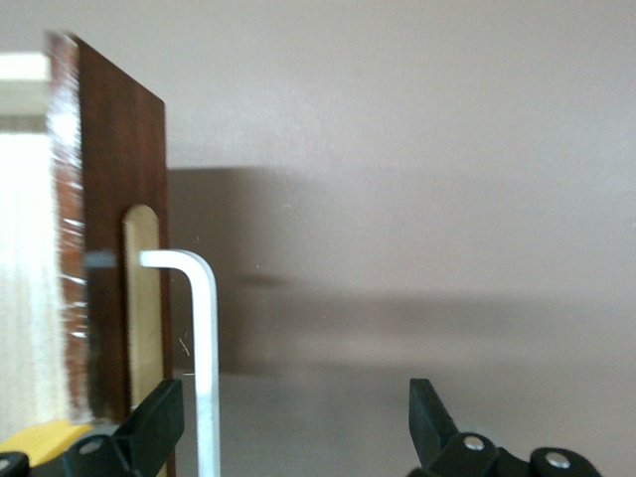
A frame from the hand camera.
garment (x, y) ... No garment in view.
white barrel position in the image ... No white barrel in this image.
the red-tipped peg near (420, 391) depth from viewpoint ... Not found.
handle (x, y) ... (204, 338)
